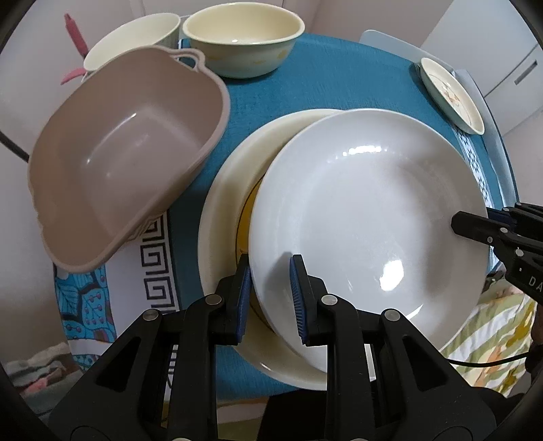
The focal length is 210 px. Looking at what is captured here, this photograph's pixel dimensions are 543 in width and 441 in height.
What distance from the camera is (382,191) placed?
151 mm

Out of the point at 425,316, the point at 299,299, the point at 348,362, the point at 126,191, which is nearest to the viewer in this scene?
the point at 348,362

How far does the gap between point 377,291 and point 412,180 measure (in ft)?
0.327

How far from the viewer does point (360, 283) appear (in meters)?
0.133

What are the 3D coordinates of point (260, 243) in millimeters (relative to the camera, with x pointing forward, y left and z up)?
(112, 5, -15)

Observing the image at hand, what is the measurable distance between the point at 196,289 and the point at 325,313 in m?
0.126

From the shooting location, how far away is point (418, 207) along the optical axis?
0.497ft

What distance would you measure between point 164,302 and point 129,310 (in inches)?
1.63

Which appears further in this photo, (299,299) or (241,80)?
(241,80)

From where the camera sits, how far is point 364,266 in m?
0.137

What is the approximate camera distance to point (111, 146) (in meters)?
0.168

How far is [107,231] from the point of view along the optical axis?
0.502ft

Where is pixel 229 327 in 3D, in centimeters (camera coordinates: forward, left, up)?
(6.5, 1.4, -3.9)

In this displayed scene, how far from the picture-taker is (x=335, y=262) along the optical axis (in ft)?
0.444

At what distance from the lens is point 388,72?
0.795 ft

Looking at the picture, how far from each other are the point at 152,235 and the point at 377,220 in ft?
0.623

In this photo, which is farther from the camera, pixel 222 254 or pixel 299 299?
pixel 222 254

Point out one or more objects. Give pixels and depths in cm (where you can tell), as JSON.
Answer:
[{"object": "large white plate", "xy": [367, 210], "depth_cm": 14.7}, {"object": "small duck-patterned plate", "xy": [451, 95]}, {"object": "cream plate", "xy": [227, 190], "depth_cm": 14.1}, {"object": "tan square basin", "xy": [126, 149], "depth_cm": 17.1}]
